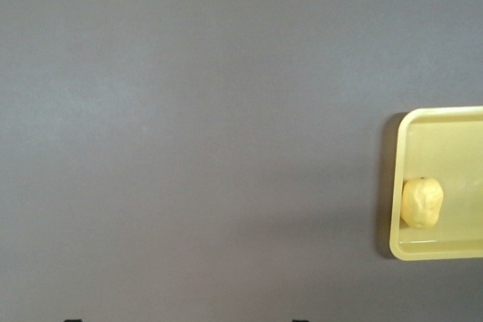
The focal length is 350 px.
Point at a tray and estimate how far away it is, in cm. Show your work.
Position in the image: (448, 145)
Endpoints: (443, 108), (443, 258)
Size in the image = 258 - 108 = 150 px
True size: about 26.6 cm
Distance from the camera = focal length * true size / size in the image = 350 * 26.6 / 150 = 62.1 cm
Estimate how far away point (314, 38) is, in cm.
57.1
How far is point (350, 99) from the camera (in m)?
0.593
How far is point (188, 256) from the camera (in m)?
0.648
